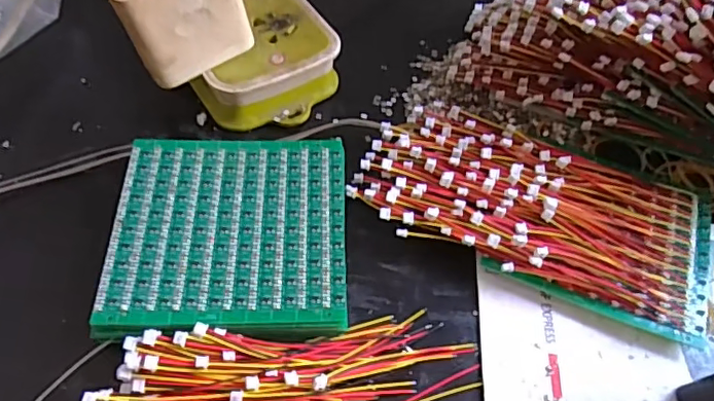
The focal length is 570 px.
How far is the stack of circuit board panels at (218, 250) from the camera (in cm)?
25.7
